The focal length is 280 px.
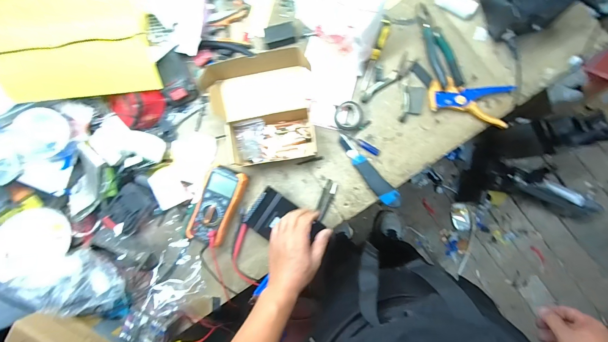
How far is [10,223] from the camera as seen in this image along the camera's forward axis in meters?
0.650

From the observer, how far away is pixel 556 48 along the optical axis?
613mm

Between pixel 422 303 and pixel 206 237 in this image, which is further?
pixel 206 237

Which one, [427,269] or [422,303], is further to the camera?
[427,269]

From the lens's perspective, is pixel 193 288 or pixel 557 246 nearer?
pixel 193 288

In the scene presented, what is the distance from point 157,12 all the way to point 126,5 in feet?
0.214

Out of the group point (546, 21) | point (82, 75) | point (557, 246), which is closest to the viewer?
point (546, 21)

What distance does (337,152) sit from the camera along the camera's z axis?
0.639 meters

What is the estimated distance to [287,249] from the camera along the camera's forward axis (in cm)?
49.4

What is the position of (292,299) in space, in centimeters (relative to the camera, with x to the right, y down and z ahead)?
(-2.0, 21.1, 46.5)

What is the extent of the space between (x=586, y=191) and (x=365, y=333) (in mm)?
1417

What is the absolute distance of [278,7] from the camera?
2.178 ft

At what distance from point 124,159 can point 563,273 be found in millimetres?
1726

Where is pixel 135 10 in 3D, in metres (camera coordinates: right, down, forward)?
(-0.376, -0.358, 0.628)

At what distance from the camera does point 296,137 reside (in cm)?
63.6

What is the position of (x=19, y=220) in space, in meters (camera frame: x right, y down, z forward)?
(-0.656, 0.114, 0.653)

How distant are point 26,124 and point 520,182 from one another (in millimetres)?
1507

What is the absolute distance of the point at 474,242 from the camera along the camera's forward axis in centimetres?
127.0

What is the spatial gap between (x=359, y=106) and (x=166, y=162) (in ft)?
1.519

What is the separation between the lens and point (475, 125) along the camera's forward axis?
0.611 metres

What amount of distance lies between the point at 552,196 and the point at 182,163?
4.430 feet

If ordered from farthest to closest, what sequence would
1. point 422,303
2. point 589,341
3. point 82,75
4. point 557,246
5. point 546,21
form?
point 557,246, point 82,75, point 546,21, point 589,341, point 422,303

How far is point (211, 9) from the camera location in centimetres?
66.1
